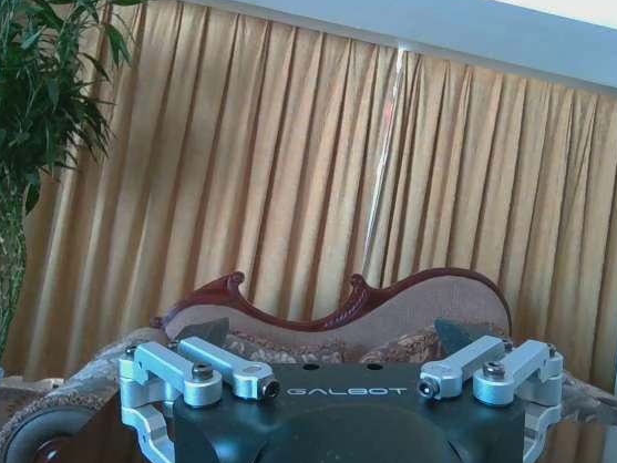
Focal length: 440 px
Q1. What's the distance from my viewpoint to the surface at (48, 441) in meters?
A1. about 1.07 meters

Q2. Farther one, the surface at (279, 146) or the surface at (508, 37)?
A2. the surface at (279, 146)

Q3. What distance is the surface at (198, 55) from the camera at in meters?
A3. about 2.53 meters

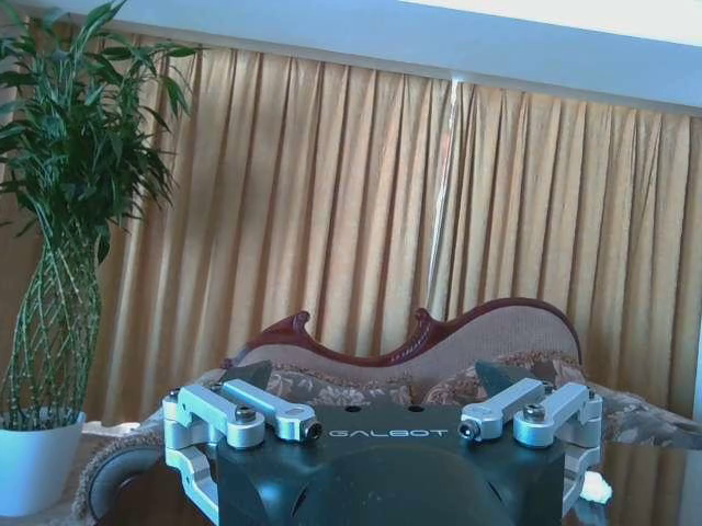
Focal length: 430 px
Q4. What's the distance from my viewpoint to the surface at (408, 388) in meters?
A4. about 1.84 meters

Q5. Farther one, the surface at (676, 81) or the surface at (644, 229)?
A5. the surface at (644, 229)

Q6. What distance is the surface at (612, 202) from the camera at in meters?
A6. about 2.73 meters

